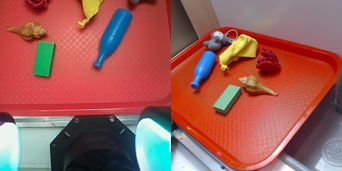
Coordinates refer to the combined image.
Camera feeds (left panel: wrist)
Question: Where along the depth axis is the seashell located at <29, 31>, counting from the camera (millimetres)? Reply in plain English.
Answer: The depth at the seashell located at <29, 31> is 271 mm.

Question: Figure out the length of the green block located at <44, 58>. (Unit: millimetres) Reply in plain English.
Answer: The longest measurement of the green block located at <44, 58> is around 62 mm.

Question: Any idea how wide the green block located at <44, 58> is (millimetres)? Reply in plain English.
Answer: The green block located at <44, 58> measures 32 mm across.

